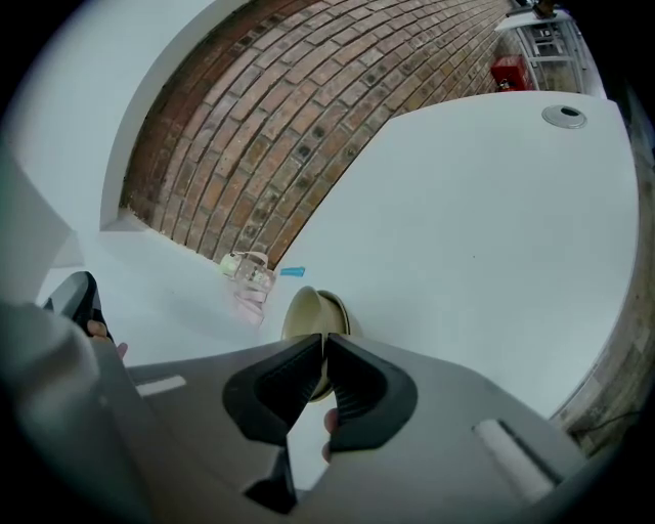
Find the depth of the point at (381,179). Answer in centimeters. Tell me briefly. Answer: Depth: 29.0 centimeters.
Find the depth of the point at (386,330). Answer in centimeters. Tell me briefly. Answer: Depth: 15.3 centimeters.
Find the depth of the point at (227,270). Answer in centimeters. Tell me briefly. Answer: Depth: 42.8 centimeters.
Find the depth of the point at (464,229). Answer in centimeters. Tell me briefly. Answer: Depth: 12.8 centimeters.
